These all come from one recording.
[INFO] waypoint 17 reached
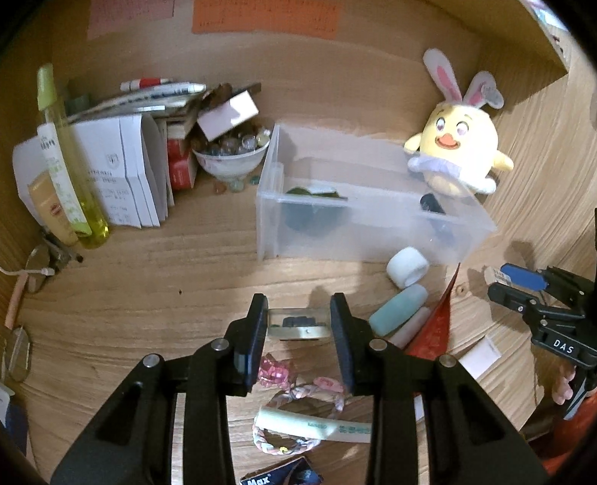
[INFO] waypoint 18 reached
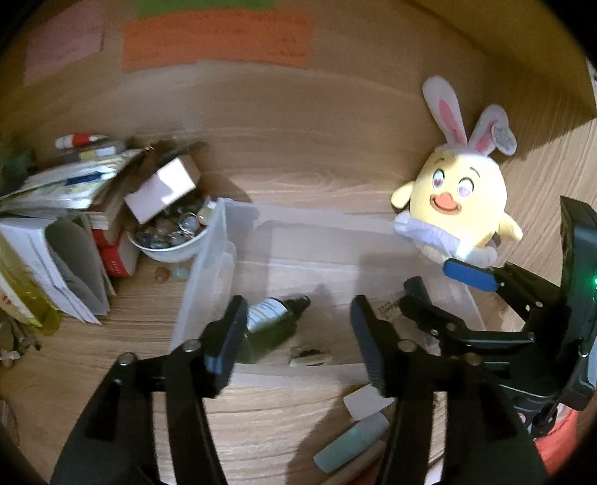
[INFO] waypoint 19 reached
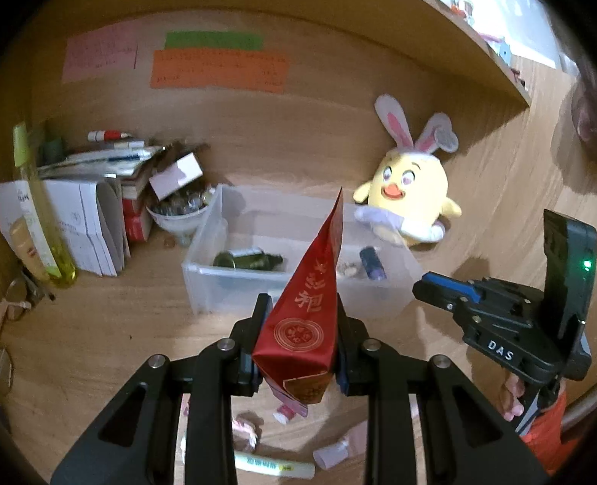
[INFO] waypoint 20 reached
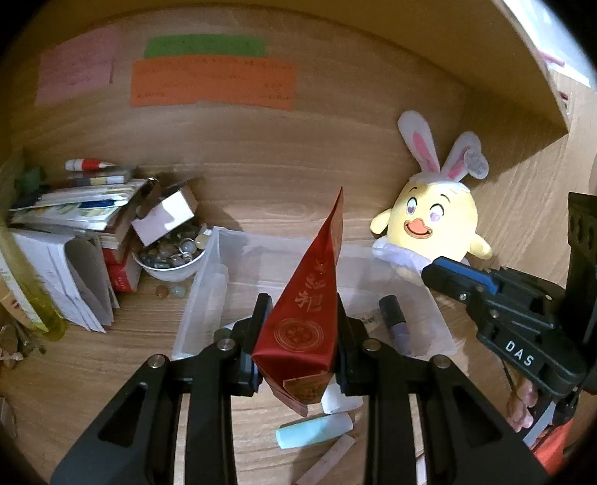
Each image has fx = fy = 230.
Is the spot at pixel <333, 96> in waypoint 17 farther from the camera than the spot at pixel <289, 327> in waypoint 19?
Yes.
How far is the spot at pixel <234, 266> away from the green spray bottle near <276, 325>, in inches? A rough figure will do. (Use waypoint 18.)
Around 4 inches.
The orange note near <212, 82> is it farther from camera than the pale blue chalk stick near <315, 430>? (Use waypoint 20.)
Yes.
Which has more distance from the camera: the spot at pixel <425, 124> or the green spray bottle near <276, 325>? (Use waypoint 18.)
The spot at pixel <425, 124>.
